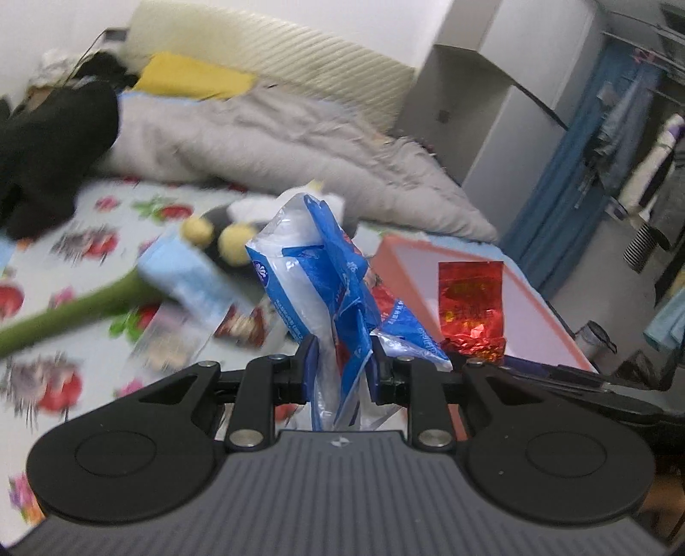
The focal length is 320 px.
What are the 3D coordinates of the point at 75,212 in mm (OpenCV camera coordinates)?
(-487, -101, 429)

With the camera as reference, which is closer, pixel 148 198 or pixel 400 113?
pixel 148 198

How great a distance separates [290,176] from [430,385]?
67.3 cm

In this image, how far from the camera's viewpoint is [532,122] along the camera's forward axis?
1741mm

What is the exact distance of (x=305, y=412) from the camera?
0.34 meters

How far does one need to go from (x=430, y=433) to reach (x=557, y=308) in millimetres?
2669

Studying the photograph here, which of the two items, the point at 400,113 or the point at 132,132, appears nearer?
the point at 132,132

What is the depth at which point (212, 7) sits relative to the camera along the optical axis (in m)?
1.25

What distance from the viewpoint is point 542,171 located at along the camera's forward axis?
205.7 cm

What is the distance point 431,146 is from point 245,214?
200.9cm

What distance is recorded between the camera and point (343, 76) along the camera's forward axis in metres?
1.72

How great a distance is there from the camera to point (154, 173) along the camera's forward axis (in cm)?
59.1

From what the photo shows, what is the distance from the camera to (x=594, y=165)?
127.8 cm

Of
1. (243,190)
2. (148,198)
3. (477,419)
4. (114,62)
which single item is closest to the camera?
(477,419)

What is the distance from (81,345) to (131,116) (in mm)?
665

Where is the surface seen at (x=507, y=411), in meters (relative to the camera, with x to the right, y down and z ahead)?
(0.040, 0.034, 0.064)

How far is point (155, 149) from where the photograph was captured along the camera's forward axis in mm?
594

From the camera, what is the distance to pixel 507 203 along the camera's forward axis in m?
2.19

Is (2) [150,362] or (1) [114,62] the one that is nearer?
(2) [150,362]

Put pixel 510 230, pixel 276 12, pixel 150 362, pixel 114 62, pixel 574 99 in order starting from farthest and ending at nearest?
pixel 510 230 → pixel 574 99 → pixel 276 12 → pixel 114 62 → pixel 150 362

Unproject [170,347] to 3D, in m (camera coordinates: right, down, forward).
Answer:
(-0.204, 0.094, 0.336)

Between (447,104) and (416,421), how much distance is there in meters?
2.42

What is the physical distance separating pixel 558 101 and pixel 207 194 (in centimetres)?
230.6
